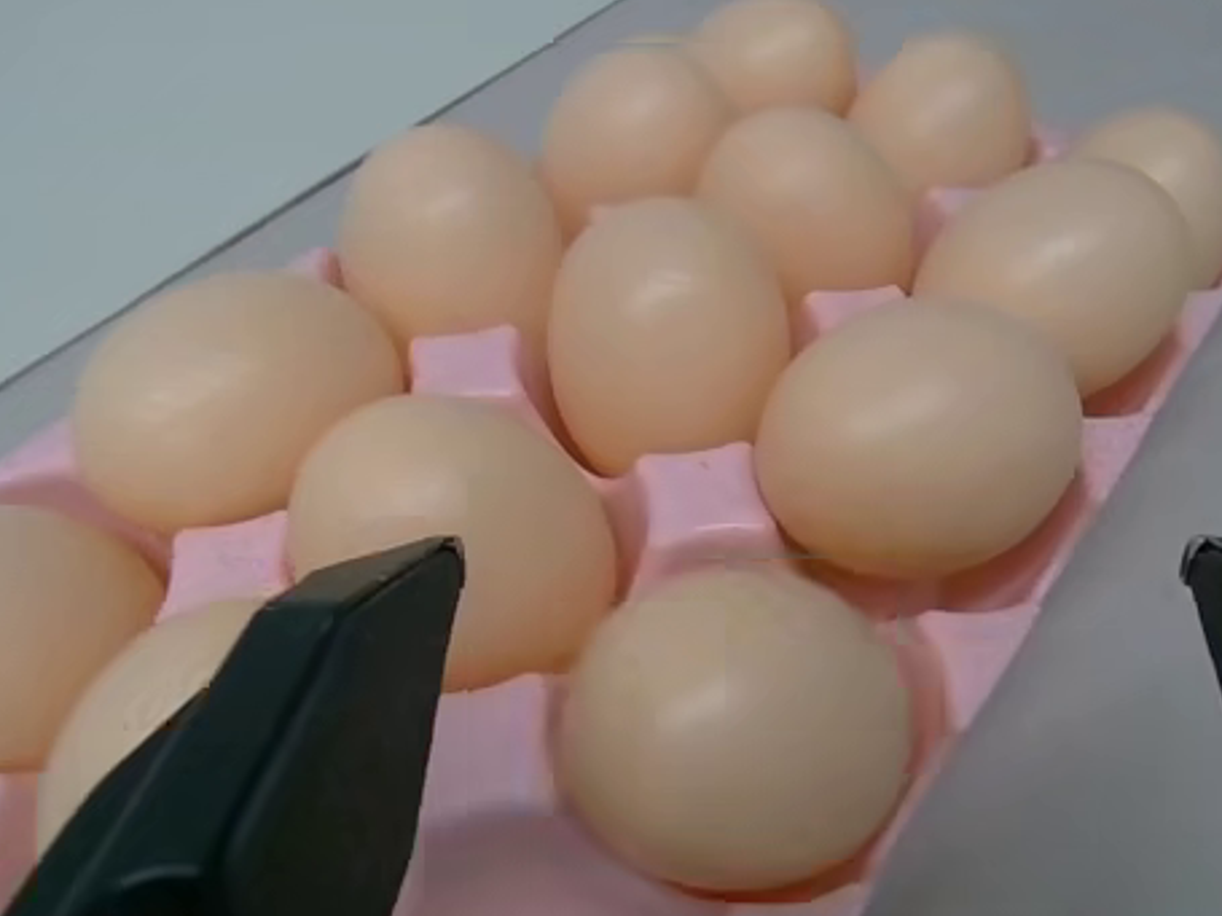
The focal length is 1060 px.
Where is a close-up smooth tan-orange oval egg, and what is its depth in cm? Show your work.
Pixel: (208, 393)
Edge pixels: (105, 503), (330, 288)
Apparent size = √((330 − 105)² + (503 − 288)²) = 311 px
True size ≈ 4.5 cm
Distance = focal length × true size ÷ apparent size = 1060 × 4.5 ÷ 311 = 15.3 cm
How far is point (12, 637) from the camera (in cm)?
12.3
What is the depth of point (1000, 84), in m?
0.214
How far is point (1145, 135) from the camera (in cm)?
19.9
